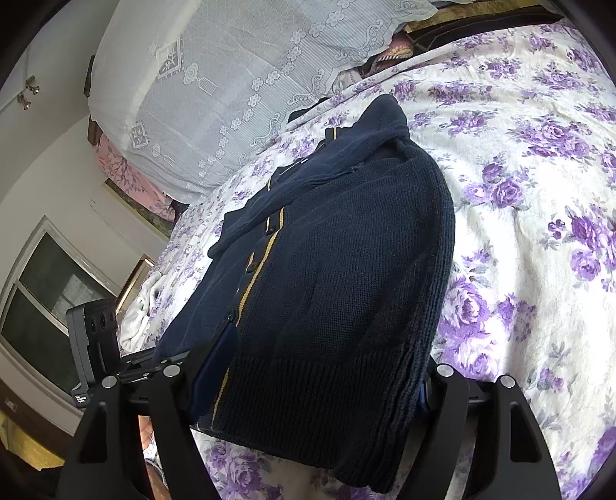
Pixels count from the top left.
Input: Roughly how far is the spot at (309,359) from the spot at (267,224) in the actual scene?
Output: Approximately 197 millimeters.
Input: Depth reading at the spot at (335,310)?
Output: Its depth is about 129 millimeters.
Input: Seen from the camera, which is farther off, the spot at (402,250) or the spot at (434,346)?
Output: Farther: the spot at (402,250)
